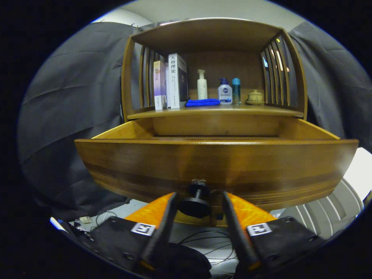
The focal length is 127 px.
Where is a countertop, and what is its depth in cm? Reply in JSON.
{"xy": [281, 112], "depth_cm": 28.9}
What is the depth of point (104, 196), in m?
0.72
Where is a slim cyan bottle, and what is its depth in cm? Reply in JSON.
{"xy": [236, 91], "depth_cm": 50.8}
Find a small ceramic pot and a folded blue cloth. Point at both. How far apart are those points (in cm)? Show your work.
Small ceramic pot: at (255, 97), depth ≈ 50.3 cm
Folded blue cloth: at (203, 102), depth ≈ 48.3 cm
Gap across the image ≈ 24.1 cm
Depth gap = 50.3 - 48.3 = 2.0 cm
Total distance = √(gap across the image² + depth gap²) = √(24.1² + 2.0²) = 24.2 cm
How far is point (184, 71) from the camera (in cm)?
49.3
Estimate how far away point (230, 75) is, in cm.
56.2
